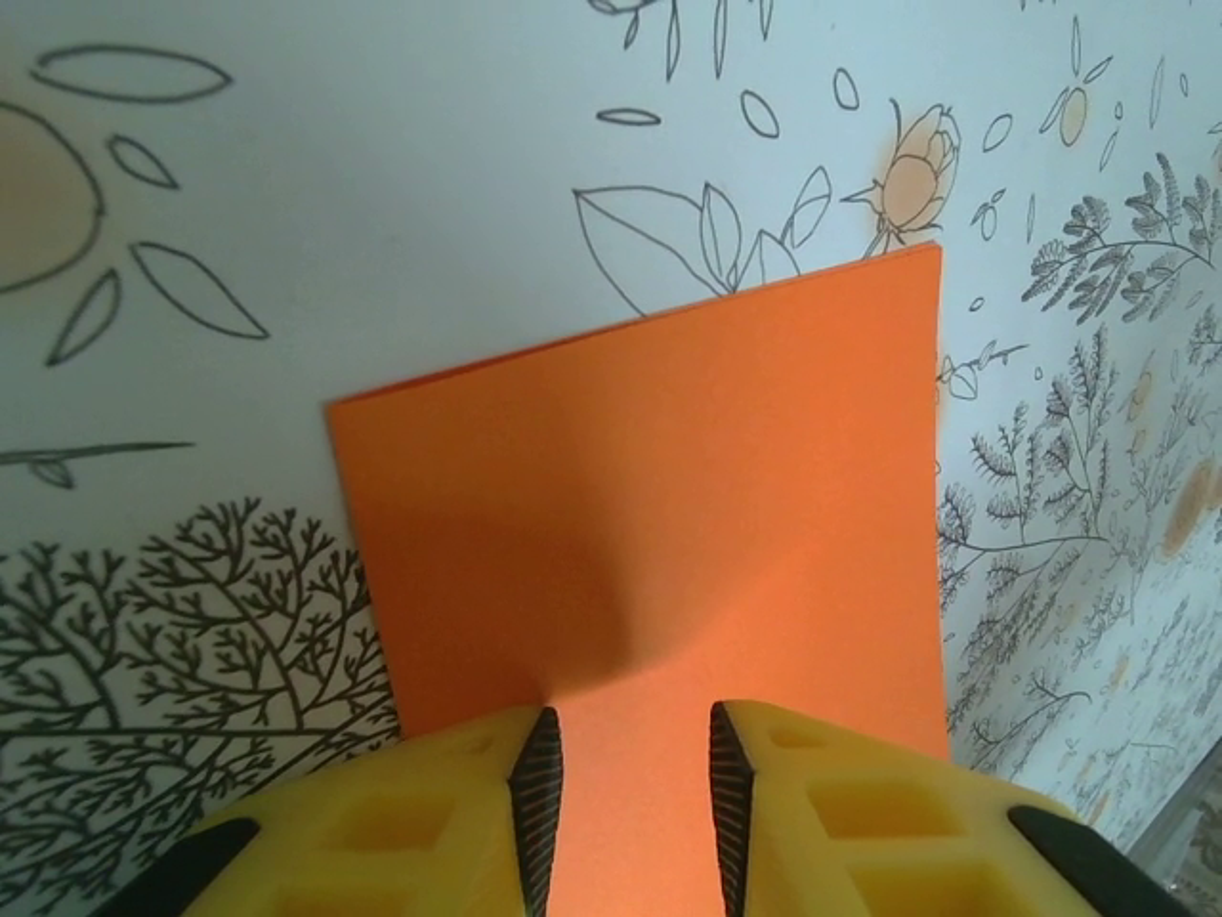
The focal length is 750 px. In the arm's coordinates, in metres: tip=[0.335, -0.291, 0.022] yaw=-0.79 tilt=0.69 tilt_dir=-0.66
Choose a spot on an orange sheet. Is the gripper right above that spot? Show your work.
Orange sheet: at (634, 524)
Where the gripper would land: (604, 709)
Error right in the image ≈ 0.006 m
Error up in the image ≈ 0.025 m
Image right, in the arm's axes = (cos(yaw), sin(yaw)) = (cos(-0.79), sin(-0.79)) = (0.704, -0.710)
Image up, in the arm's axes = (-sin(yaw), cos(yaw)) = (0.710, 0.704)
Move = error right × image right + error up × image up = 0.006 × (0.704, -0.710) + 0.025 × (0.710, 0.704) = (0.022, 0.013) m
New position = tip + move = (0.335, -0.291) + (0.022, 0.013) = (0.357, -0.278) m
Length of the move = √(0.022² + 0.013²) = 0.026 m
Lined up (within 0.02 m)? 0.026 ≥ 0.02, so no
